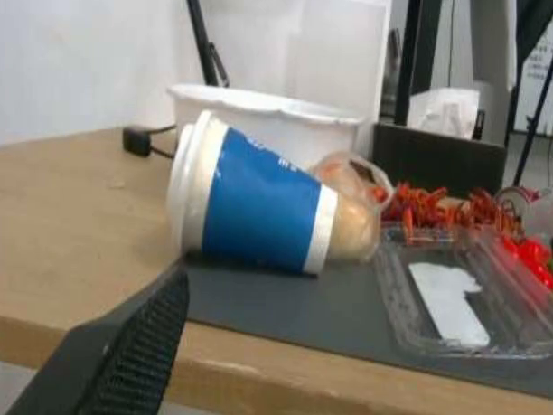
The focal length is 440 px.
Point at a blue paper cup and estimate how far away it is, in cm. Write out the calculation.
Pixel: (241, 203)
Edge pixels: (171, 177), (335, 210)
Size in pixels = √((335 − 171)² + (210 − 177)²) = 167 px
Physical size ≈ 12.3 cm
Distance from the camera = focal length × physical size / size in pixels = 440 × 12.3 / 167 = 32.4 cm
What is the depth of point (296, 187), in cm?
33.5
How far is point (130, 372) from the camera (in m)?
0.087
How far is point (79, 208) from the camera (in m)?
0.411
